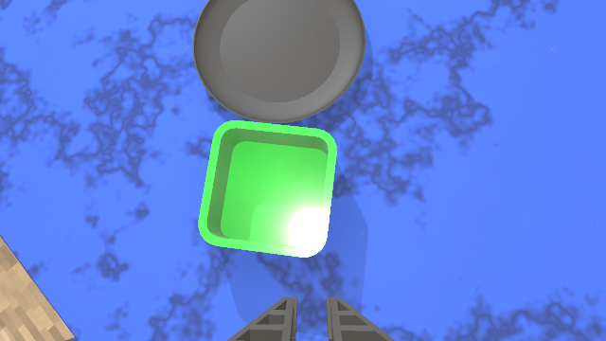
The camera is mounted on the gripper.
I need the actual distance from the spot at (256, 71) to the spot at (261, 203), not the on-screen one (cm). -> 11 centimeters
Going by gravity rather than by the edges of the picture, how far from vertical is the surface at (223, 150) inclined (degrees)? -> 1°
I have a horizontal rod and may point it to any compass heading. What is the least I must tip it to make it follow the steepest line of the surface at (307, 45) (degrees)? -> 0°
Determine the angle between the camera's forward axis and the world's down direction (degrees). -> 11°
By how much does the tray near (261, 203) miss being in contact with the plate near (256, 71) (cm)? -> 1 centimeter
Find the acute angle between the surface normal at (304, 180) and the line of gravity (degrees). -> 0°
